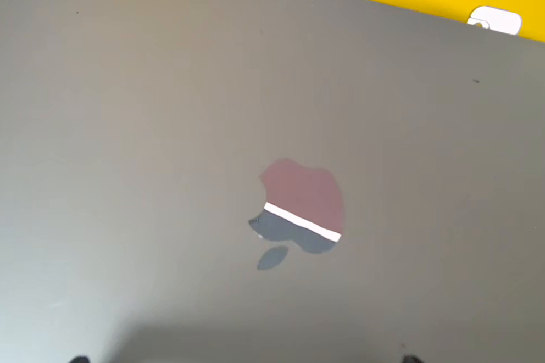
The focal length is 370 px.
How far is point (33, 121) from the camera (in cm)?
13.2
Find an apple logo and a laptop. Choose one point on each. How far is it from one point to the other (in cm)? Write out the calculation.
Apple logo: at (303, 214), depth ≈ 11.8 cm
Laptop: at (240, 184), depth ≈ 12.2 cm
Offset across the image ≈ 2.2 cm
Depth offset = 12.2 - 11.8 = 0.4 cm
Total distance = sqrt(offset across the image^2 + depth offset^2) = sqrt(2.2^2 + 0.4^2) = 2.2 cm
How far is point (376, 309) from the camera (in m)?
0.105
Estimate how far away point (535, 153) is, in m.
0.131
